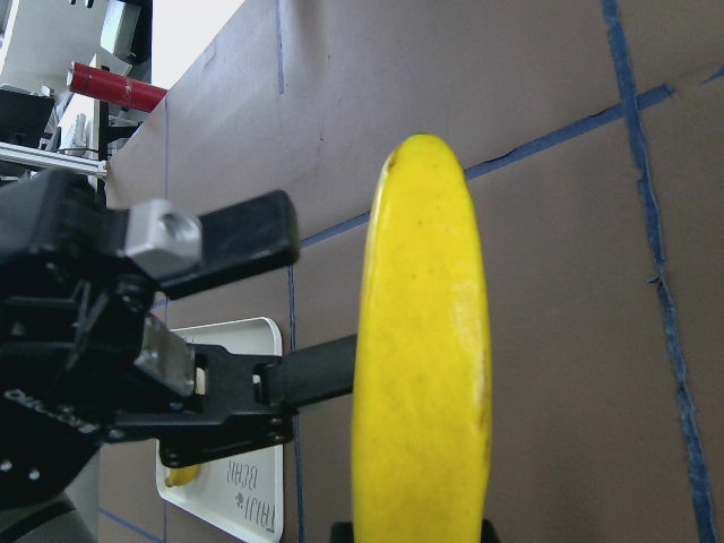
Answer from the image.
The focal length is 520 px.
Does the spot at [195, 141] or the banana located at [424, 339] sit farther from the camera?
the spot at [195, 141]
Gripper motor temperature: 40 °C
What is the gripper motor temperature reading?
The gripper motor temperature reads 40 °C.
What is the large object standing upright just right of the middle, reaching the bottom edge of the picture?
A yellow banana.
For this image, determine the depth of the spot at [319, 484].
54.4 cm
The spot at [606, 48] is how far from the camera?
34.6 cm
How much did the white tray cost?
Can't tell from the photo.
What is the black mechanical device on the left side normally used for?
Gripping and holding objects.
